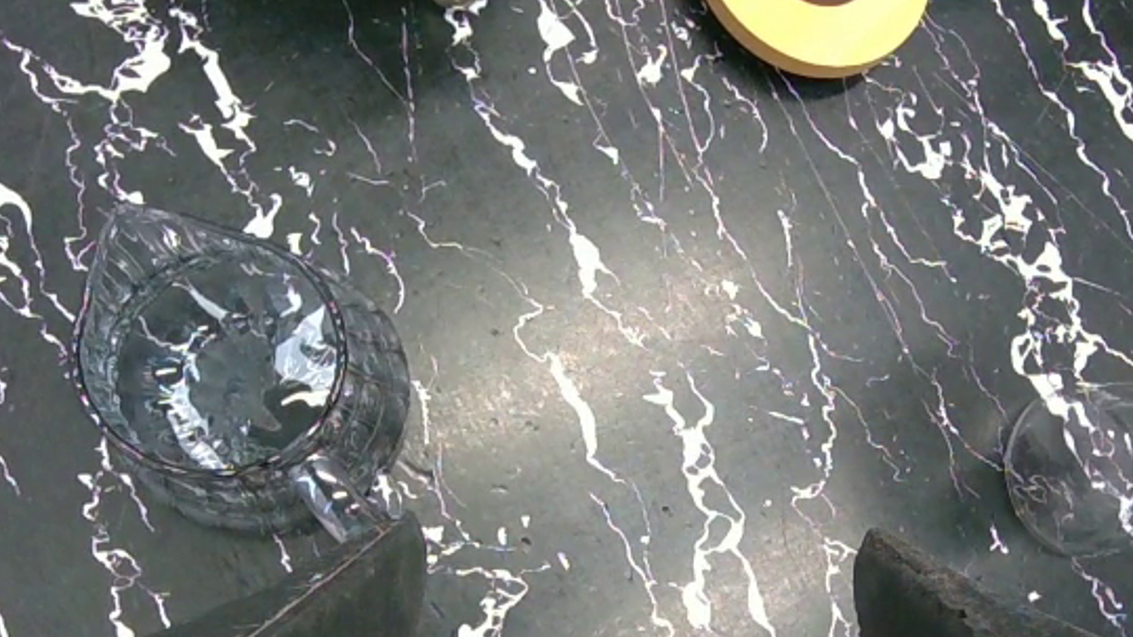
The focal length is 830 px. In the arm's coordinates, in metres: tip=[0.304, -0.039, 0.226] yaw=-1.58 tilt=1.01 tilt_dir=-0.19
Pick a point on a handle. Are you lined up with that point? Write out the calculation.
Handle: at (320, 482)
Where the gripper would land if lowered straight down: (507, 539)
Error right in the picture ≈ -0.069 m
Error up in the picture ≈ 0.018 m
Picture right, in the arm's axes = (cos(yaw), sin(yaw)) = (cos(-1.58), sin(-1.58)) = (-0.009, -1.000)
Picture up, in the arm's axes = (-sin(yaw), cos(yaw)) = (1.000, -0.009)
Move = error right × picture right + error up × picture up = -0.069 × (-0.009, -1.000) + 0.018 × (1.000, -0.009) = (0.019, 0.069) m
New position = tip + move = (0.304, -0.039) + (0.019, 0.069) = (0.323, 0.030) m
Length of the move = √(0.019² + 0.069²) = 0.072 m
Lined up (within 0.02 m)? 0.072 ≥ 0.02, so no
